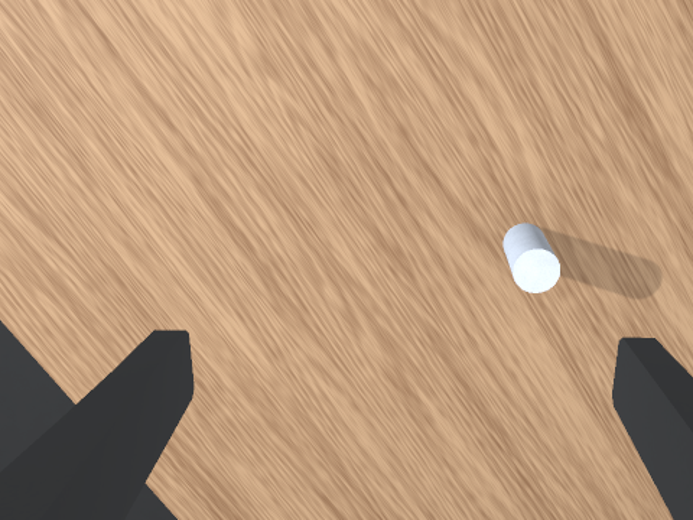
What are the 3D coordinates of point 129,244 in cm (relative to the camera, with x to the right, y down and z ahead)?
(-14.6, -1.0, 46.2)

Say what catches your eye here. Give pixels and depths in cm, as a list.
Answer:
- cylinder (530,259): 37.9 cm

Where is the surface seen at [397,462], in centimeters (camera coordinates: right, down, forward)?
(3.8, 15.0, 49.7)

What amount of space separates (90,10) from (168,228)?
5.50 inches

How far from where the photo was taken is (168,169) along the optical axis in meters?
0.441

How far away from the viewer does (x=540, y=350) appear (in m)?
0.454

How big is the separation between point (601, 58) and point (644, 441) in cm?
32.3

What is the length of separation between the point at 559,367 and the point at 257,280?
0.216 metres

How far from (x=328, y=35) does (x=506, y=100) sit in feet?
0.372

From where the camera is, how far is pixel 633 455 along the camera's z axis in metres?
0.473

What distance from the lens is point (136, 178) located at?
446 mm

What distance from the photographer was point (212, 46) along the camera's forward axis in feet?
1.353

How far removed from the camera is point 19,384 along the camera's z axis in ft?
4.278

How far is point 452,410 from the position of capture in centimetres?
47.7

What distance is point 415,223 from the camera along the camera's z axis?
434mm
